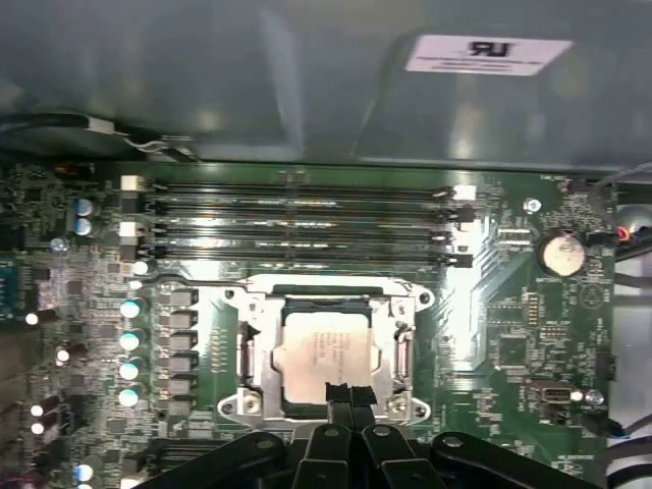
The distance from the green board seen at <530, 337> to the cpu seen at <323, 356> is 10.4 cm.
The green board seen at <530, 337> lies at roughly 20.0 cm from the camera.
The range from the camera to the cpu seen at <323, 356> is 18.9 cm.
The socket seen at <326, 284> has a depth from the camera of 19.5 cm.
